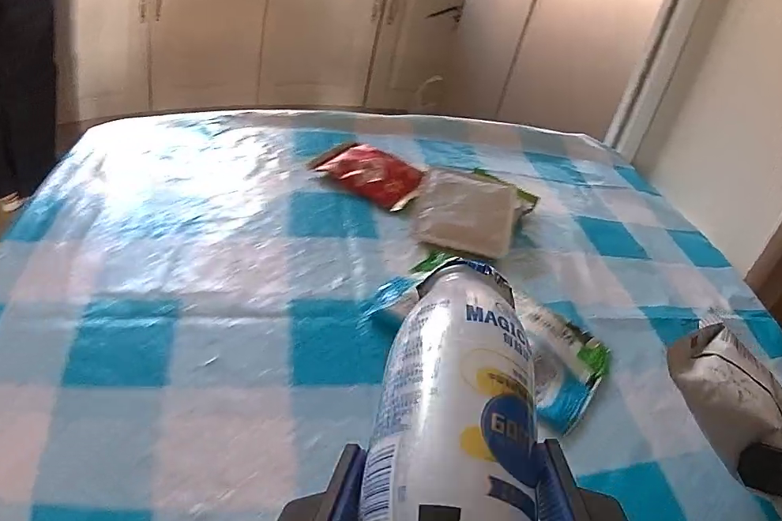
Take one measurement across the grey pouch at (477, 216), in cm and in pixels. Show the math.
True size ~ 6.6 cm
Endpoints: (416, 200), (514, 226)
Apparent size = sqrt((514 - 416)**2 + (226 - 200)**2) = 101 px
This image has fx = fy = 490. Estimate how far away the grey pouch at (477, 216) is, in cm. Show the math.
Distance = focal length * true size / apparent size = 490 * 6.6 / 101 = 32.0 cm
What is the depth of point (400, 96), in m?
1.678
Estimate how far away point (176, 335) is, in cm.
20.1
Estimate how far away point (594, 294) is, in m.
0.309
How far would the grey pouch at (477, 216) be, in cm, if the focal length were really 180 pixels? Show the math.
Distance = focal length * true size / apparent size = 180 * 6.6 / 101 = 11.8 cm
